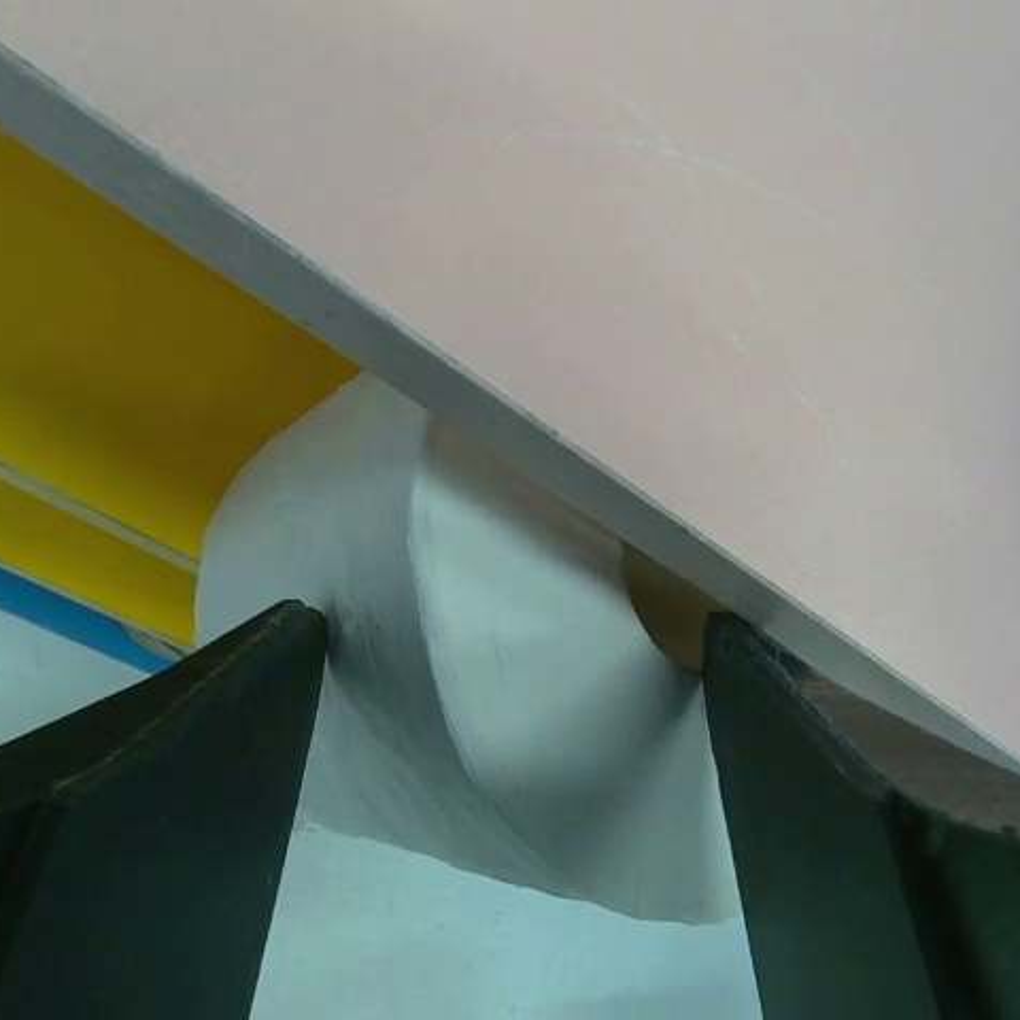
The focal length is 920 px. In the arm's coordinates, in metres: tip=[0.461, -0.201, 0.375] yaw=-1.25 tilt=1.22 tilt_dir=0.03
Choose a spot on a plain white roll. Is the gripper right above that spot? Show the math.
Plain white roll: at (511, 759)
Going straight down, the gripper lands at: (509, 626)
Gap right in the picture ≈ -0.010 m
Gap up in the picture ≈ -0.021 m
Picture right, in the arm's axes = (cos(yaw), sin(yaw)) = (cos(-1.25), sin(-1.25)) = (0.315, -0.949)
Picture up, in the arm's axes = (-sin(yaw), cos(yaw)) = (0.949, 0.315)
Move = gap right · picture right + gap up · picture up = -0.010 · (0.315, -0.949) + (-0.021) · (0.949, 0.315) = (-0.023, 0.003) m
Goal = tip + move = (0.461, -0.201) + (-0.023, 0.003) = (0.438, -0.198) m
Distance to move = √((-0.023)² + 0.003²) = 0.023 m
Lined up (within 0.02 m)? 0.023 ≥ 0.02, so no
